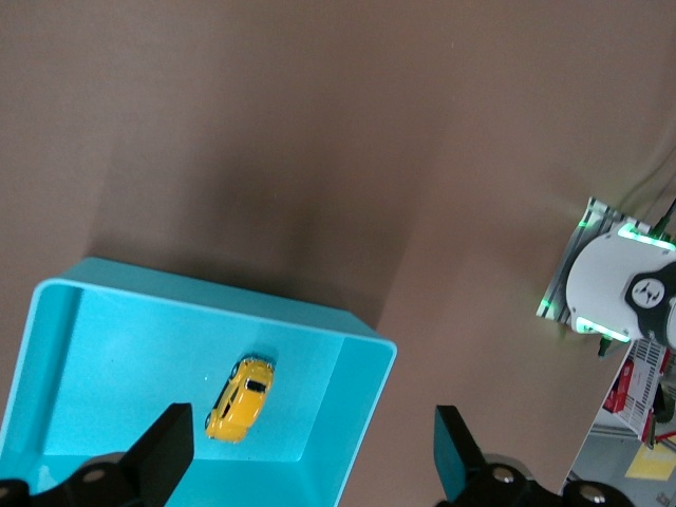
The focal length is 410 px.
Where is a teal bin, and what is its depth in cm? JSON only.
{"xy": [125, 340], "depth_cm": 42.7}
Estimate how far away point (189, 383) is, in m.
0.46
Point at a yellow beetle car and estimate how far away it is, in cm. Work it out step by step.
Position in the image: (238, 407)
Endpoints: (219, 440), (263, 360)
Apparent size = sqrt((263 - 219)**2 + (440 - 360)**2) = 91 px
Real size ~ 10.3 cm
Distance from the camera = focal length * real size / apparent size = 410 * 10.3 / 91 = 46.4 cm
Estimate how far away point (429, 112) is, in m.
0.48
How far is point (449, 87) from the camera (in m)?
0.48
